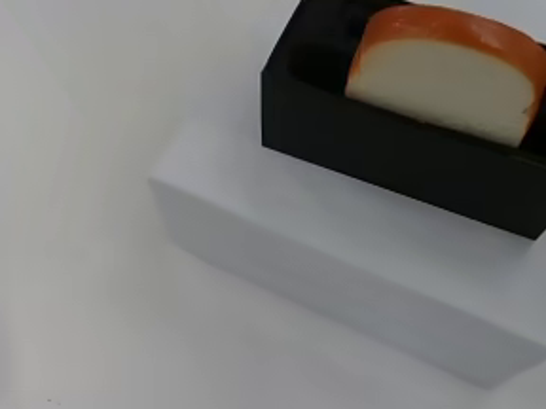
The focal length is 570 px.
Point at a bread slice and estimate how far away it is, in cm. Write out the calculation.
Position in the image: (450, 69)
Edge pixels: (363, 42), (541, 95)
Span in pixels = √((541 − 363)² + (95 − 42)²) = 186 px
Actual span ≈ 9.6 cm
Distance from the camera = focal length × actual span / span in pixels = 570 × 9.6 / 186 = 29.4 cm
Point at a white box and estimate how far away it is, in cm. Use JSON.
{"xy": [461, 292], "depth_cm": 36.5}
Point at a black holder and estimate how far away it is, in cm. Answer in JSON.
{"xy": [514, 190], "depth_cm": 34.1}
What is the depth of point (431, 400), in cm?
43.7
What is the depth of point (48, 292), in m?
0.45
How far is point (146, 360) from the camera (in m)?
0.43
